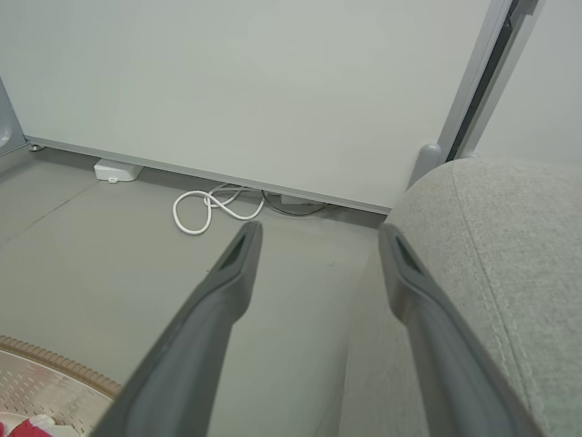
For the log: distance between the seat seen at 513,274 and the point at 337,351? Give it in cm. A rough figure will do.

38

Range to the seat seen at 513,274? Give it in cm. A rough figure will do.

14

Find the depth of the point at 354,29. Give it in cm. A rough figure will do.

47

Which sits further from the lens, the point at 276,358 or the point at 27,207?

point at 27,207

